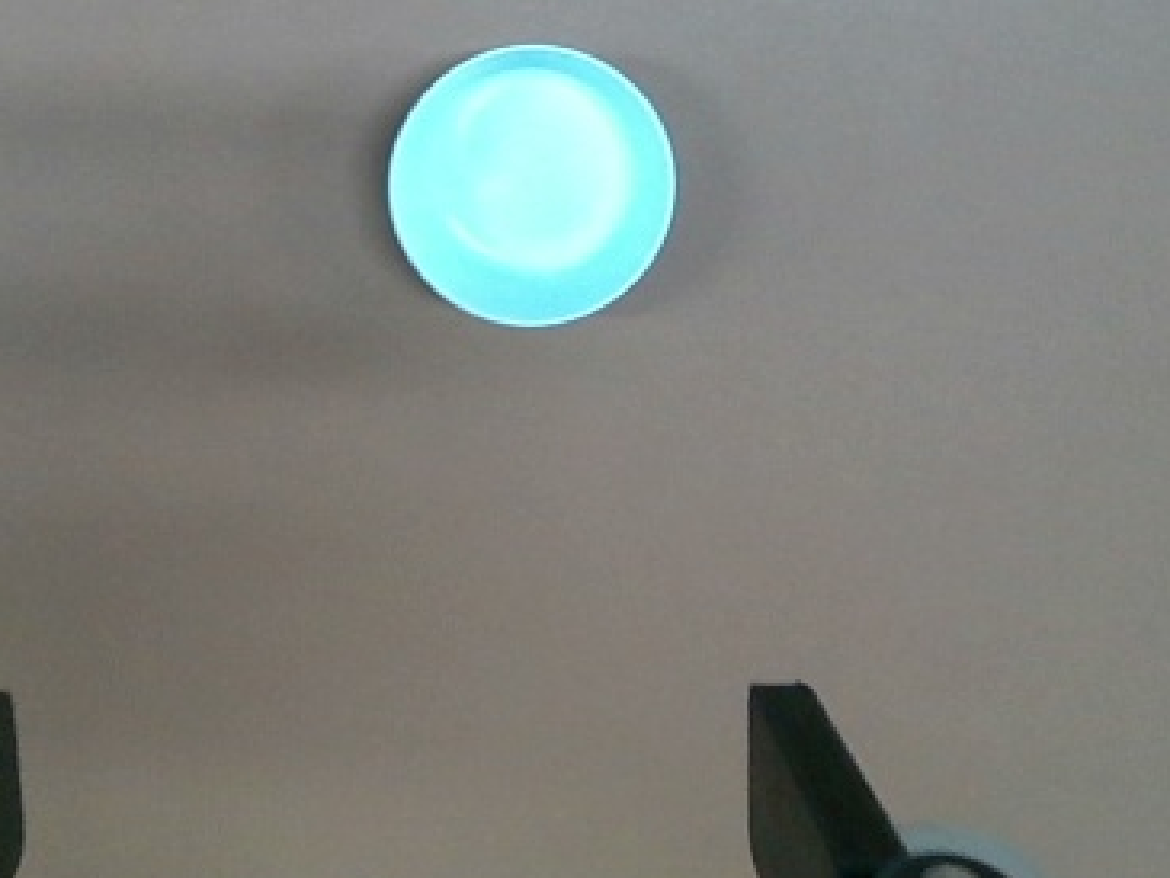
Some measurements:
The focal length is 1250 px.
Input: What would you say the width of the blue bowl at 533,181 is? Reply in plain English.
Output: Side to side, the width of the blue bowl at 533,181 is about 123 mm.
